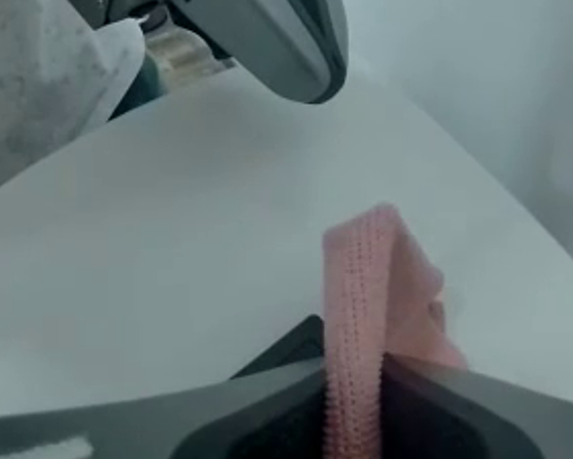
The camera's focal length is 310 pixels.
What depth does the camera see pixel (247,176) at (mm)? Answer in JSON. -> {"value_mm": 181}
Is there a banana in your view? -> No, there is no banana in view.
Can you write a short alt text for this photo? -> A robot gripper holds a piece of pink ribbed fabric over a plain pale surface.
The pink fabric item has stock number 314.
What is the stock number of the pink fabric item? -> Stock number 314
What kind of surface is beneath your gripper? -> A smooth, pale tabletop
